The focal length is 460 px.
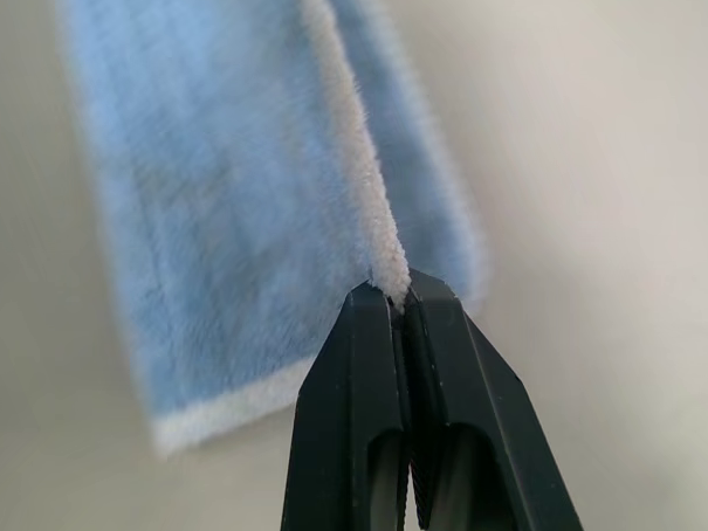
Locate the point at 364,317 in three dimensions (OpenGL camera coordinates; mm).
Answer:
(2, -8, -73)

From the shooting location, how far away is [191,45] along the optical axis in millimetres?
143

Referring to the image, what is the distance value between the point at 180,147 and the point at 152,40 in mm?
45

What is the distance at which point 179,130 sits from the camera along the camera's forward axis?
0.133 meters

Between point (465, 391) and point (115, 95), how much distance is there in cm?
14.0

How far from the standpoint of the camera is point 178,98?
0.137 metres

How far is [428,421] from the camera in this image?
0.062 m

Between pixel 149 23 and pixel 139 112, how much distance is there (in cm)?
3.5

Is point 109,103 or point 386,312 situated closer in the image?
point 386,312

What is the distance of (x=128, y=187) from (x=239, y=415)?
72 millimetres

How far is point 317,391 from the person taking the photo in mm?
64

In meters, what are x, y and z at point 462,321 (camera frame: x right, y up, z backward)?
(0.017, -0.009, -0.071)

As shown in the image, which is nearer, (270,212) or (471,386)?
(471,386)

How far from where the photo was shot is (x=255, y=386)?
10.7 cm

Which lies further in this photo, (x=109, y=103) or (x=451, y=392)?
(x=109, y=103)

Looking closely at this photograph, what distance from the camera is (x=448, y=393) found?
6.1 centimetres

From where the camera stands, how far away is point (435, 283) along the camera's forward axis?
0.082m

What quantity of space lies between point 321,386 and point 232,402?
0.165 feet

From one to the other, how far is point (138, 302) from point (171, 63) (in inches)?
3.01

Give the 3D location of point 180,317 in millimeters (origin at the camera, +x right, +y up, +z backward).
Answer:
(-43, -13, -114)

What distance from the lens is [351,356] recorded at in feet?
0.218
